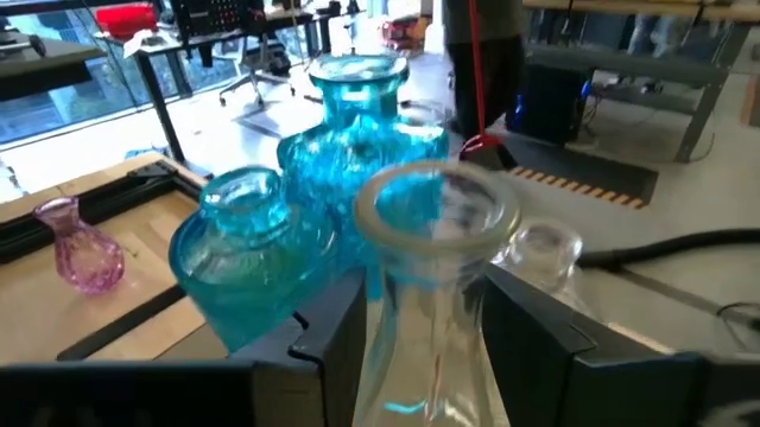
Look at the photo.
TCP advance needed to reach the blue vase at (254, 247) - 1.3 inches
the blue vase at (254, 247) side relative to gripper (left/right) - left
